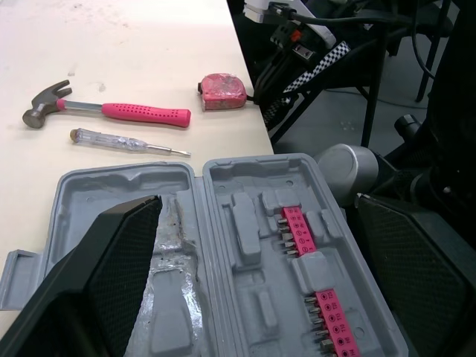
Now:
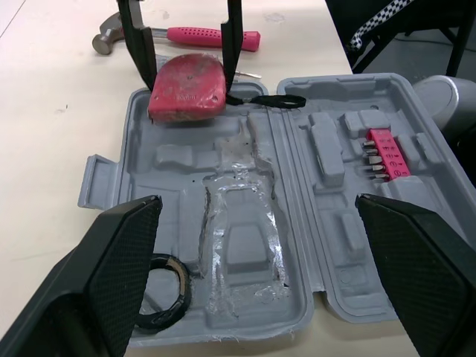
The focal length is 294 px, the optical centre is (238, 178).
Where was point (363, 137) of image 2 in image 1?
[278, 213]
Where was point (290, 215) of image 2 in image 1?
[212, 296]
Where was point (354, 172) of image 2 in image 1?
[271, 247]
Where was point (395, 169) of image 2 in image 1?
[303, 246]
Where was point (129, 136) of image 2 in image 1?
[57, 222]
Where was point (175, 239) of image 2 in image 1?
hidden
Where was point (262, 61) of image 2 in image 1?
[193, 136]
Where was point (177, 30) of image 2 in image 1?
[111, 107]
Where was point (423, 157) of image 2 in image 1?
[327, 231]
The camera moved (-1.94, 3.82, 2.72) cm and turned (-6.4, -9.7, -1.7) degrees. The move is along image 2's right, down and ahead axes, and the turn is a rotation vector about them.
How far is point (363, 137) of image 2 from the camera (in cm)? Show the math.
Match in image 1: (278, 213)
Lens distortion: small
Corrected for the turn = (278, 213) rotated by (6.4, 9.7, 1.7) degrees = (329, 183)
Parallax in y = 183 - 137 = 46 px
Pixels from centre = 183 - 178 = 5 px
Depth = (focal length × move down - pixels from centre × move ahead) / parallax = (294 × 3.82 - 5 × 2.72) / 46 = (1123.08 - 13.6) / 46 = 1109.48 / 46 = 24.1 cm
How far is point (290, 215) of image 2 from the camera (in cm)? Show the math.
Match in image 1: (212, 296)
Lens distortion: small
Corrected for the turn = (212, 296) rotated by (6.4, 9.7, 1.7) degrees = (259, 259)
Parallax in y = 259 - 215 = 44 px
Pixels from centre = 259 - 178 = 81 px
Depth = (focal length × move down - pixels from centre × move ahead) / parallax = (294 × 3.82 - 81 × 2.72) / 44 = (1123.08 - 220.32) / 44 = 902.76 / 44 = 20.5 cm
